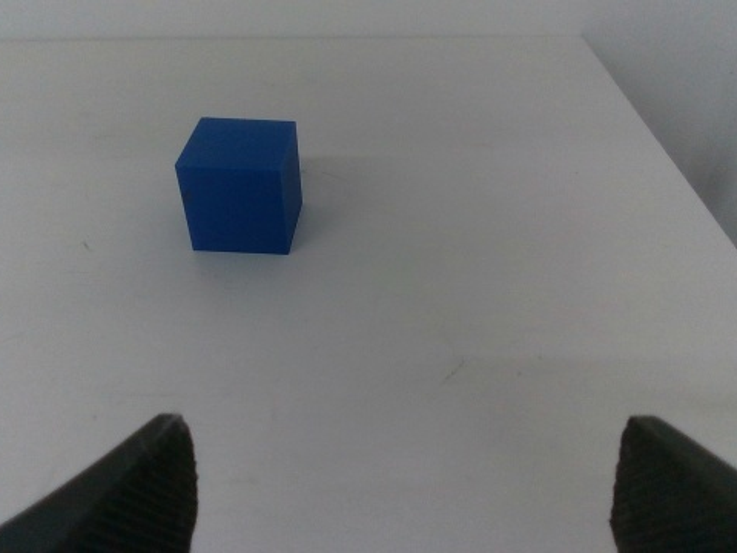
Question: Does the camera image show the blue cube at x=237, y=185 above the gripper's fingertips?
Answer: yes

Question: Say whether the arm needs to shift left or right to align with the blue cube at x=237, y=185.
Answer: left

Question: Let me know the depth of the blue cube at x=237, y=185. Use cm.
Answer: 33.9 cm

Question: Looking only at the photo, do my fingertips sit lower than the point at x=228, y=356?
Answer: yes

